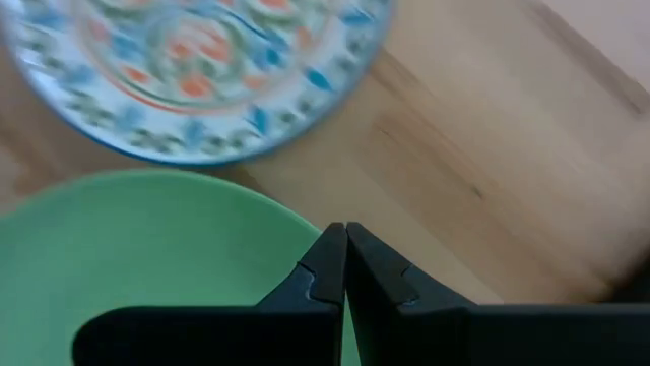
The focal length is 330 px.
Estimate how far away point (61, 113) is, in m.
0.167
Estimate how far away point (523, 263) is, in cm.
17.0
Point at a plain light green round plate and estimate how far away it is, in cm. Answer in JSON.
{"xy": [132, 238], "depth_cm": 16.9}
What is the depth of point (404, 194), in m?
0.174
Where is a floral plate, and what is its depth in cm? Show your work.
Pixel: (193, 81)
Endpoints: (30, 82), (355, 82)
Apparent span = 355 - 30 = 325 px
Actual span: about 16.5 cm
Distance from the camera = focal length * actual span / apparent span = 330 * 16.5 / 325 = 16.8 cm
